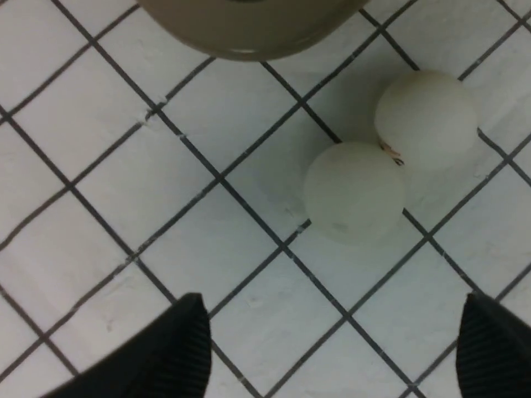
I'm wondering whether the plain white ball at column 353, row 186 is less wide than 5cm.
yes
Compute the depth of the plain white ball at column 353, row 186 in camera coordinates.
Maybe 179mm.
